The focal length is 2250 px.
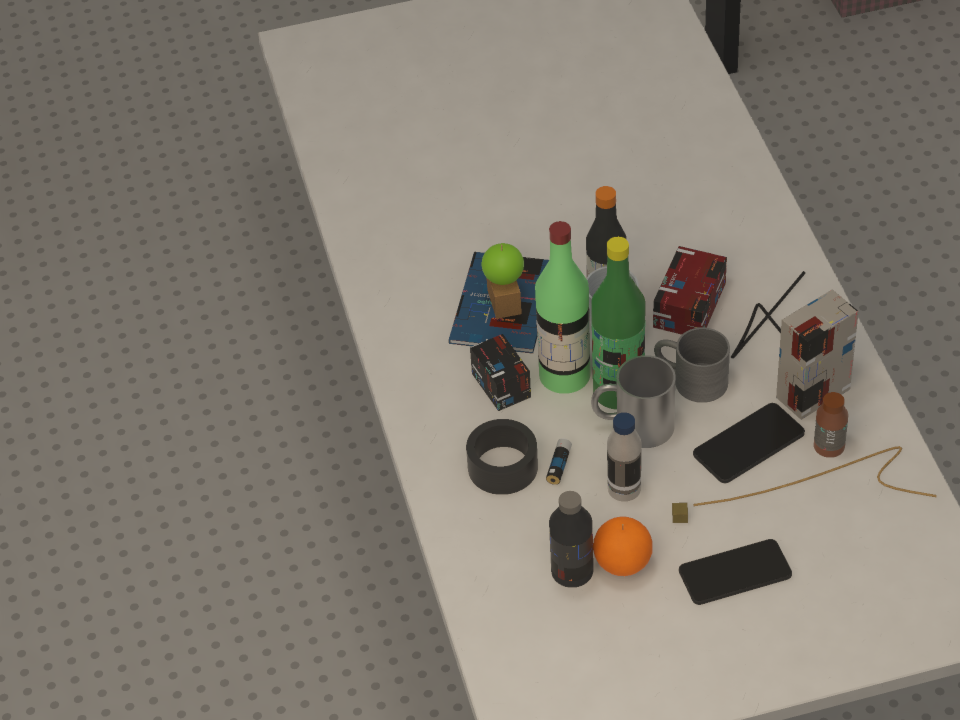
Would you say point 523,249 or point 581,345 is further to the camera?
point 523,249

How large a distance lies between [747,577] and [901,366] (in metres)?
1.165

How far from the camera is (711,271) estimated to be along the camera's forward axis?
11.070 ft

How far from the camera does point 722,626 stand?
9.878ft

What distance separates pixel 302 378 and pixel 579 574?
123.4 centimetres

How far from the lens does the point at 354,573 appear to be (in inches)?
151.68

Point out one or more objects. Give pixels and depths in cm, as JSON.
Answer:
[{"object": "box", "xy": [816, 353], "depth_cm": 315.7}, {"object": "battery", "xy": [558, 461], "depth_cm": 319.0}]

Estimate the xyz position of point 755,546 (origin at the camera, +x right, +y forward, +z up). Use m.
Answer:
(0.378, 3.088, -0.256)

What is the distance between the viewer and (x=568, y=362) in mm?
3254

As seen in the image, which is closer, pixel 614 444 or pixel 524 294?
pixel 614 444

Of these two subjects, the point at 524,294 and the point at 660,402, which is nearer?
the point at 660,402

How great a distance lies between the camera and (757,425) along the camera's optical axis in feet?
10.608

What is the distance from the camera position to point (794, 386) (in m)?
3.215

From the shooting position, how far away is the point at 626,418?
3.072m

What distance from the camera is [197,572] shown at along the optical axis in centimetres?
387.1

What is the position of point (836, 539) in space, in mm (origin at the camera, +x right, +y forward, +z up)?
(491, 3099, -247)

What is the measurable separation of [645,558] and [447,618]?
0.916 ft

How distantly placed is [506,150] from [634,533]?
2.853 feet
